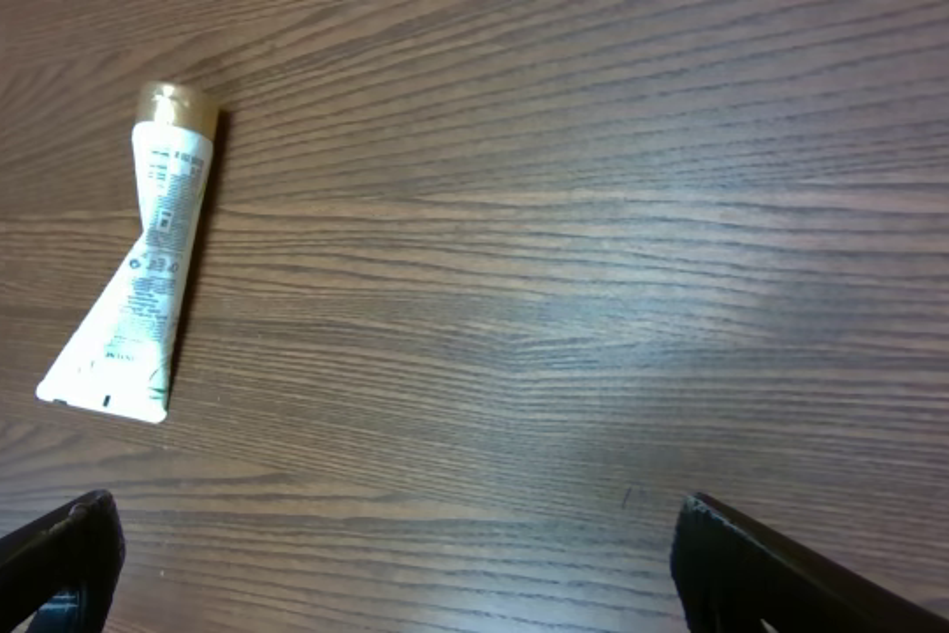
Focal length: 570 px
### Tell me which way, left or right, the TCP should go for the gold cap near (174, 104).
left

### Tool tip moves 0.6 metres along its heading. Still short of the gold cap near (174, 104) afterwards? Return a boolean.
False

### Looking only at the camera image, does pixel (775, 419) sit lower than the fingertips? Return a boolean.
False

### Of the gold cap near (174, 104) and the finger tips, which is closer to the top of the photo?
The gold cap near (174, 104)

